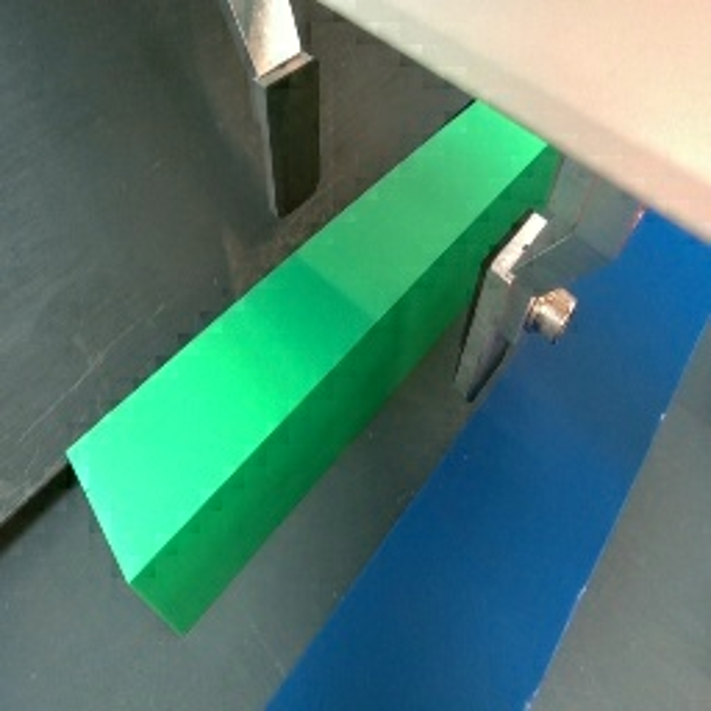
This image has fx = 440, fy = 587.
From where this photo was taken, how far away is the spot at (140, 662), in inches? Roughly is fine. Answer in JSON.
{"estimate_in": 5}

please estimate depth for the spot at (40, 190)
In inches, please. Roughly is fine. Answer in JSON.
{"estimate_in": 5}

In the actual world, the spot at (65, 420) is how far from the spot at (40, 190), in inches? Roughly is fine. Answer in JSON.
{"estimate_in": 2}

Quick one: depth of the spot at (65, 420), in inches? Roughly is fine. Answer in JSON.
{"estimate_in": 6}

